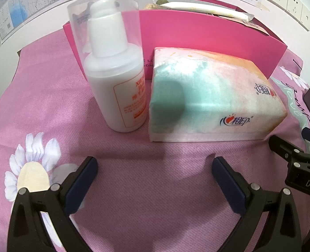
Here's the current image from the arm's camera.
Which is nearer to us in this shot, the pink cloth at column 48, row 87 or the pink box at column 203, row 32? The pink box is closer.
How far is the white pump bottle at column 117, row 78 from me, looking through this camera? It's 3.0 inches away.
In this image, is the tissue pack at column 208, row 96 over 1.6 inches away from the camera? (Y/N) Y
Give me the depth of the point at column 261, row 109. It's 3.1 inches away.
